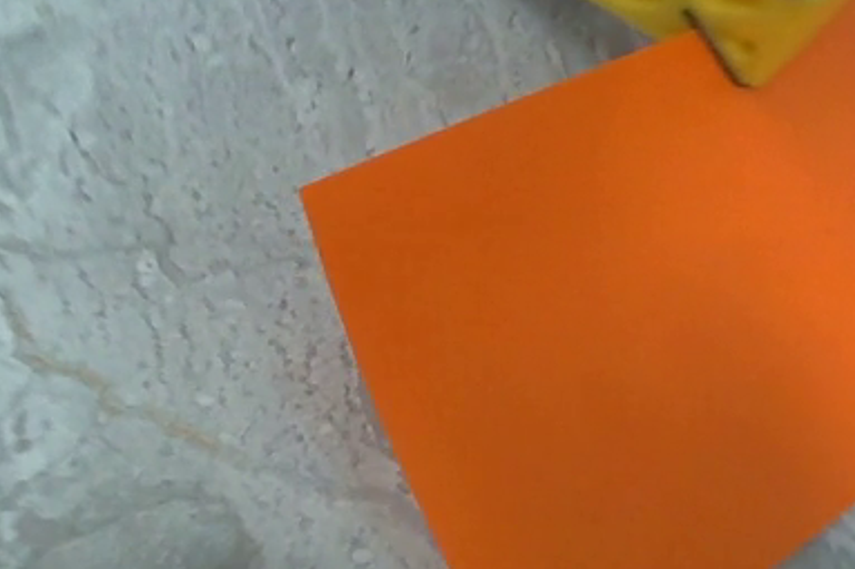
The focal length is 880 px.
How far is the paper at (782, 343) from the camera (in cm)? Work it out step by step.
Physical size ≈ 9.5 cm
Edges: (658, 45), (850, 504)
Size in the image = √((850 - 658)² + (504 - 45)²) = 498 px
Distance = focal length · physical size / size in the image = 880 · 9.5 / 498 = 16.8 cm
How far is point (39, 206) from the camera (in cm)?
15.8
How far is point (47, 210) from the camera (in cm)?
15.8
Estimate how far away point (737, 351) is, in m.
0.161
